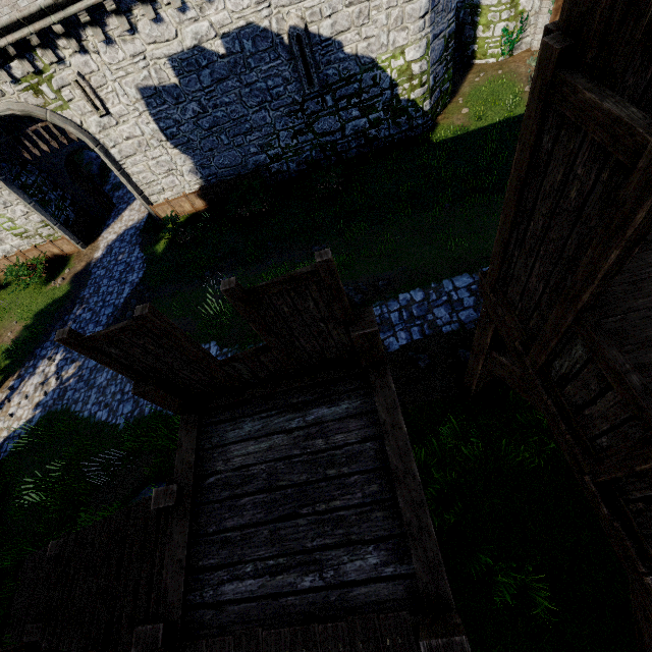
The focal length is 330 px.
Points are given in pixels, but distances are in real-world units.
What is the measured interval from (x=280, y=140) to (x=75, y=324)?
42.2ft

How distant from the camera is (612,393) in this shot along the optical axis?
2105 millimetres

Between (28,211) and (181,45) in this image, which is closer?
(181,45)

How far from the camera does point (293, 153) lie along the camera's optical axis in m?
15.9

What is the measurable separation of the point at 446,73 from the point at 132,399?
1932 cm

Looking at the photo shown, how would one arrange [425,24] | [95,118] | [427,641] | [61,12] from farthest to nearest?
[95,118] → [425,24] → [61,12] → [427,641]

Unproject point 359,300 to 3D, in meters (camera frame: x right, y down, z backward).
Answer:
(0.90, -0.71, -8.90)

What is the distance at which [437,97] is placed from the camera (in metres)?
15.5

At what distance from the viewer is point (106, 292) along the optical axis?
52.0 ft

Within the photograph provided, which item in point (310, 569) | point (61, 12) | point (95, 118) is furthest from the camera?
point (95, 118)

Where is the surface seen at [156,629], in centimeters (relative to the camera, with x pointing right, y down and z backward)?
(-187, 334, -360)

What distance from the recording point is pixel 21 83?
12273mm

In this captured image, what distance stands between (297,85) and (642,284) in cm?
1483

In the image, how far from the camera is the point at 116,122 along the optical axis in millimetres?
13766

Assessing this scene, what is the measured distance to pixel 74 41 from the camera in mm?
11445

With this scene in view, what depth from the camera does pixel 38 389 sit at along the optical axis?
535 inches

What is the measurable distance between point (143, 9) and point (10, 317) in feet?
49.8

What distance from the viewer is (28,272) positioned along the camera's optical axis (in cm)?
1711

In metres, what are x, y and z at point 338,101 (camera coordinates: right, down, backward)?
(0.56, -9.87, -14.32)

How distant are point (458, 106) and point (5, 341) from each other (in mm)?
25175

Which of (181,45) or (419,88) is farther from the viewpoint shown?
(419,88)

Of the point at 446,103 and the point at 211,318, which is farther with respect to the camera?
the point at 446,103

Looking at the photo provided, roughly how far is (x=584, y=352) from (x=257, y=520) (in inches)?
156
